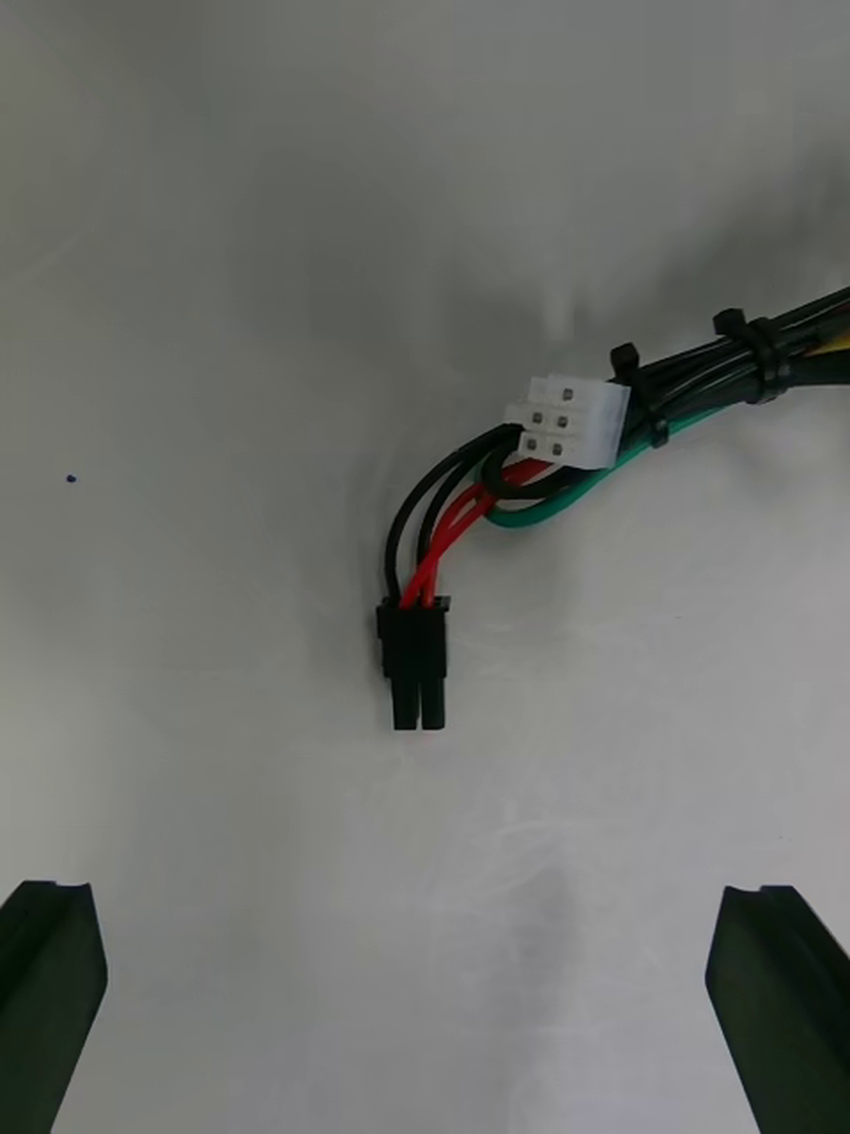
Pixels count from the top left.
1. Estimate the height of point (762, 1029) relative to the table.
About 7.1 cm
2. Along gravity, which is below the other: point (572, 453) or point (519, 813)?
Point (519, 813)
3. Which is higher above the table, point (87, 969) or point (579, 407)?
Point (87, 969)
